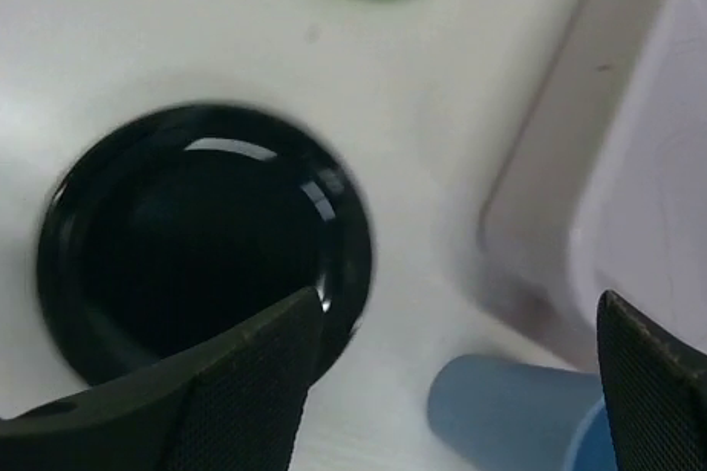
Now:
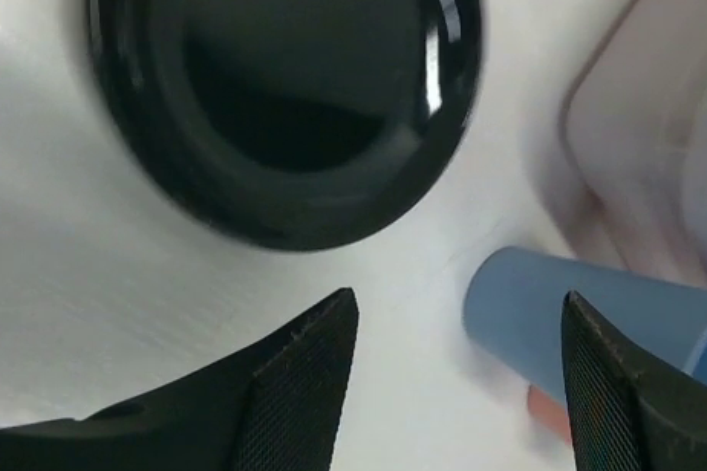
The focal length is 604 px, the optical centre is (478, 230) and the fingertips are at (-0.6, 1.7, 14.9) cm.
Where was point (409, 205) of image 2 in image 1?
[336, 355]
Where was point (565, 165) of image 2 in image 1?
[496, 273]
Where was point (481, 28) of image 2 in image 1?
[364, 214]
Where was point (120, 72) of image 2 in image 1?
[60, 309]
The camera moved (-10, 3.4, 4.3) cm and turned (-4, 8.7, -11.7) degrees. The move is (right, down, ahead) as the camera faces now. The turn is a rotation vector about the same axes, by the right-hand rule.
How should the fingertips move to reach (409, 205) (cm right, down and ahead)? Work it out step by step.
Match in image 1: (336, 355)
Lens distortion: small
Corrected for the turn = (336, 355) rotated by (4, -8.7, 11.7) degrees = (218, 275)
Disparity in x = 218 - 409 = -191 px
Pixels from centre = 218 - 478 = -260 px
Depth = (focal length · move right - pixels from centre · move ahead) / disparity = (604 · (-10) - (-260) · 4.3) / (-191) = (-6040 - (-1118)) / (-191) = -4922 / (-191) = 25.8 cm
Right of the camera = (x - centre x) · depth / focal length = (409 - 478) · 25.8 / 604 = -2.9 cm
Down from the camera = (y - centre y) · depth / focal length = (205 - 230) · 25.8 / 604 = -1.1 cm
Offset = (right, down, depth) - fingertips = (-2.9, -1.1, 25.8) - (-0.6, 1.7, 14.9) = (-2.3, -2.8, 10.9) cm
Would closing now pinch that exact spot? no
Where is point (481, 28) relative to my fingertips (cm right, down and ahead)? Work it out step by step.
Match in image 1: (364, 214)
Lens distortion: small
Corrected for the turn = (364, 214) rotated by (4, -8.7, 11.7) degrees = (276, 137)
Disparity in x = 276 - 481 = -205 px
Pixels from centre = 276 - 478 = -202 px
Depth = (focal length · move right - pixels from centre · move ahead) / disparity = (604 · (-10) - (-202) · 4.3) / (-205) = (-6040 - (-868.6)) / (-205) = -5171.4 / (-205) = 25.2 cm
Right of the camera = (x - centre x) · depth / focal length = (481 - 478) · 25.2 / 604 = 0.1 cm
Down from the camera = (y - centre y) · depth / focal length = (28 - 230) · 25.2 / 604 = -8.4 cm
Offset = (right, down, depth) - fingertips = (0.1, -8.4, 25.2) - (-0.6, 1.7, 14.9) = (0.7, -10.1, 10.3) cm
Would closing now pinch that exact spot? no
